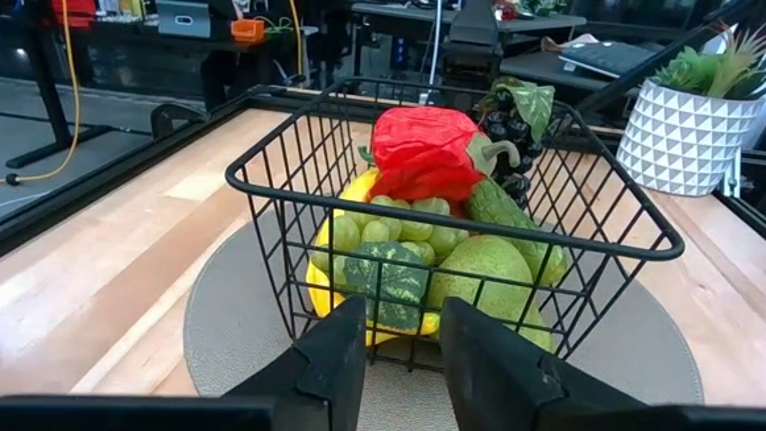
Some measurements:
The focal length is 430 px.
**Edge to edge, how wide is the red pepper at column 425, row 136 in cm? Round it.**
7 centimeters.

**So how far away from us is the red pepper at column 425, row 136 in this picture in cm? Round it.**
31 centimeters.

